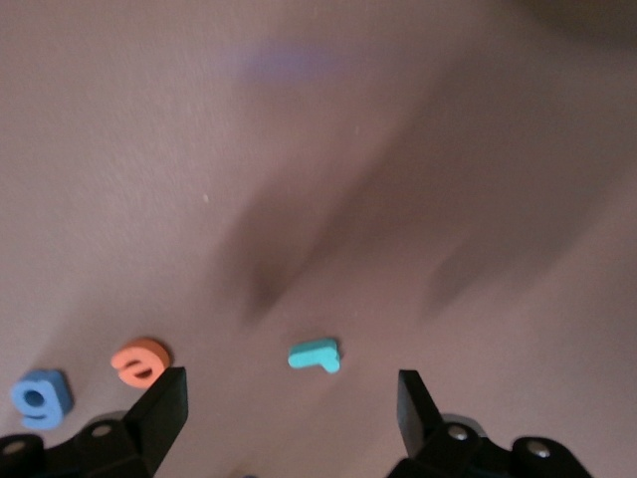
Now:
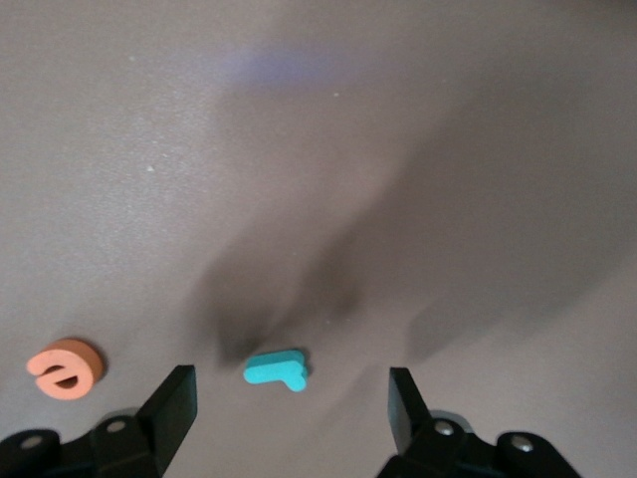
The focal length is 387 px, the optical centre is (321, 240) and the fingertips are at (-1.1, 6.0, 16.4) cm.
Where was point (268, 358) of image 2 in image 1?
[307, 346]
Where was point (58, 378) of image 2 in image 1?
[136, 371]
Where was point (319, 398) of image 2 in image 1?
[351, 377]
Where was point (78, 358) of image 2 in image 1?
[150, 354]
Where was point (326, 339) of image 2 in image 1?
[354, 327]
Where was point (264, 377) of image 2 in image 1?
[304, 362]
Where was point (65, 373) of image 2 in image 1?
[141, 366]
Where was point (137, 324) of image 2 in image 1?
[193, 321]
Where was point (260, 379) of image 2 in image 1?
[301, 364]
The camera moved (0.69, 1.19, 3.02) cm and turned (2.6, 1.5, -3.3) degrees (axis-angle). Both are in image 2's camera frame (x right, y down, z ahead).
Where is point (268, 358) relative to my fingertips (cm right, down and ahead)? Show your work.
Same point in image 1: (307, 346)
Lens distortion: small
Without the rotation = (307, 346) rotated by (-2.6, -1.5, 3.3) degrees = (290, 364)
Shift in x = 290 − 268 = 22 px
Pixels from centre = 290 − 321 = -31 px
Depth = (focal length × move right − pixels from centre × move ahead) ÷ shift = (387 × 0.69 − (-31) × 3.02) ÷ 22 = (267.03 − (-93.62)) ÷ 22 = 360.65 ÷ 22 = 16.4 cm
Right of the camera = (x − centre x) × depth ÷ focal length = (268 − 321) × 16.4 ÷ 387 = -2.2 cm
Down from the camera = (y − centre y) × depth ÷ focal length = (358 − 240) × 16.4 ÷ 387 = 5.0 cm
Offset = (right, down, depth) − fingertips = (-2.2, 5.0, 16.4) − (-1.1, 6.0, 16.4) = (-1.1, -1.0, 0.0) cm
Between the fingers? yes
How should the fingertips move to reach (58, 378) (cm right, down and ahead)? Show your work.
Same point in image 1: (136, 371)
Lens distortion: small
Without the rotation = (136, 371) rotated by (-2.6, -1.5, 3.3) degrees = (112, 381)
Shift in x = 112 − 58 = 54 px
Pixels from centre = 112 − 321 = -209 px
Depth = (focal length × move right − pixels from centre × move ahead) ÷ shift = (387 × 0.69 − (-209) × 3.02) ÷ 54 = (267.03 − (-631.18)) ÷ 54 = 898.21 ÷ 54 = 16.6 cm
Right of the camera = (x − centre x) × depth ÷ focal length = (58 − 321) × 16.6 ÷ 387 = -11.3 cm
Down from the camera = (y − centre y) × depth ÷ focal length = (378 − 240) × 16.6 ÷ 387 = 5.9 cm
Offset = (right, down, depth) − fingertips = (-11.3, 5.9, 16.6) − (-1.1, 6.0, 16.4) = (-10.2, -0.1, 0.2) cm
Between the fingers? no
